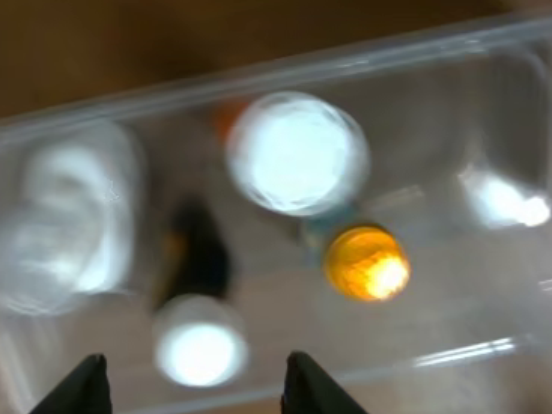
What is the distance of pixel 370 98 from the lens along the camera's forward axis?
29.0 centimetres

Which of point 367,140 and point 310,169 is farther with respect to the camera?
point 367,140

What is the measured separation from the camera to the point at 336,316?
12.69 inches

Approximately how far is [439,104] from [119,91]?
18.4 centimetres

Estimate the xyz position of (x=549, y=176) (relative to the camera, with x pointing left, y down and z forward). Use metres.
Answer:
(-0.165, -0.018, 0.325)

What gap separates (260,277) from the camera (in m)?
0.305

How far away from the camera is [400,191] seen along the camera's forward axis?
30.8 cm

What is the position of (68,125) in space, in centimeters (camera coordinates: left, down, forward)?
(11.6, -4.6, 26.0)

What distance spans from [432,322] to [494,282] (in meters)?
0.047

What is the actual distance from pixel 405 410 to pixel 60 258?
0.914ft

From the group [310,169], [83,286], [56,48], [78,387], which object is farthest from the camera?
[56,48]

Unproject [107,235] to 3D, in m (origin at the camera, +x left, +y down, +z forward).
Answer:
(0.063, 0.011, 0.176)

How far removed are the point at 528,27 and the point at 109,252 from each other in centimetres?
26.5

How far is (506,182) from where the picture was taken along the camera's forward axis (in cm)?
32.0

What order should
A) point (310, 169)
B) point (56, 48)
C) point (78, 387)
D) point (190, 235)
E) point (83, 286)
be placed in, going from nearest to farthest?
point (78, 387), point (310, 169), point (83, 286), point (56, 48), point (190, 235)

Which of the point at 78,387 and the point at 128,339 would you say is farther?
the point at 128,339

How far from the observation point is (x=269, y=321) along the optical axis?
1.032ft

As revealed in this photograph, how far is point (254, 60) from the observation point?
272mm

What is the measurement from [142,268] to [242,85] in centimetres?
12.4

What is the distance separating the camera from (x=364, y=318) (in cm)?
32.7

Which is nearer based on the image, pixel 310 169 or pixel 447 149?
pixel 310 169

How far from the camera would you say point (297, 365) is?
0.287 feet

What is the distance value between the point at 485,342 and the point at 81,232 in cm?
28.8
